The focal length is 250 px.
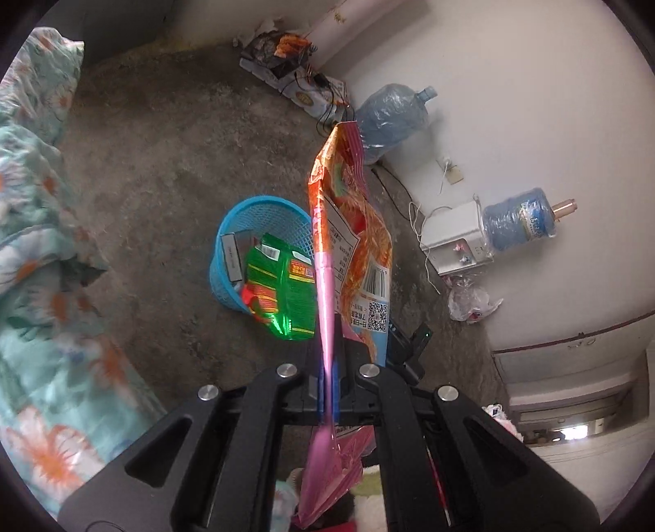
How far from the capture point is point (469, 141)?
1050 mm

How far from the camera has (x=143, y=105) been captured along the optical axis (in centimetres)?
50.7

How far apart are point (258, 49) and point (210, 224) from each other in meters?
0.717

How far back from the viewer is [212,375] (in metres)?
0.517

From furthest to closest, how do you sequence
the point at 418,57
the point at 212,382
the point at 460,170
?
1. the point at 460,170
2. the point at 418,57
3. the point at 212,382

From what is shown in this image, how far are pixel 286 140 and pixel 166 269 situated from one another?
2.078ft

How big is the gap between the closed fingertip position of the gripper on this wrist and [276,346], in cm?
57.6

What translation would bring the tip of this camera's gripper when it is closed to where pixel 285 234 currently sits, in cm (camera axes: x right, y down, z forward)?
(-10.4, -9.6, 46.2)

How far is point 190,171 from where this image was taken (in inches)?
23.48

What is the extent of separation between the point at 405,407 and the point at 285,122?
1.032m

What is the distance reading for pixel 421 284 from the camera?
125.0 centimetres

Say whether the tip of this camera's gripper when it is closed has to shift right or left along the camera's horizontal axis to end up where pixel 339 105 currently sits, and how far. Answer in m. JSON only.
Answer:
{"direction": "right", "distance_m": 0.048}

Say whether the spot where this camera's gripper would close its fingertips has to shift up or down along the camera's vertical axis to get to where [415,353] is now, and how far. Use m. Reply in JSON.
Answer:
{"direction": "down", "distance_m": 0.110}

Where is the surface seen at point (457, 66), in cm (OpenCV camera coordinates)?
(60.8, -91.8, 80.4)

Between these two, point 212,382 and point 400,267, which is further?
point 400,267

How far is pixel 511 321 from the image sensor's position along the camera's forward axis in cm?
157.5

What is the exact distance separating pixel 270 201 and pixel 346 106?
0.821 meters

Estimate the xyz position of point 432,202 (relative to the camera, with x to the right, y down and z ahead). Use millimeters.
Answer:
(620, -348, 1393)

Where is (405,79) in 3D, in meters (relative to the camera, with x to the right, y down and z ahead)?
(0.376, -0.895, 0.966)

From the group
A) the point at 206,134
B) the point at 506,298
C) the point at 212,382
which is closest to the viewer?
the point at 212,382

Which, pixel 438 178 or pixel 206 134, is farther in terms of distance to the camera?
pixel 438 178

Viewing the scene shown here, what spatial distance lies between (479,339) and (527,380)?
3.479 ft

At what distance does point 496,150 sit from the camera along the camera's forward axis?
100.4 centimetres

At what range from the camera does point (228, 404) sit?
0.069 m

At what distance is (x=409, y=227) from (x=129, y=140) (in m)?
1.304

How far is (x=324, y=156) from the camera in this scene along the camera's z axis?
0.129 meters

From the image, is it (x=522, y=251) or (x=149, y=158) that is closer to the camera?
(x=149, y=158)
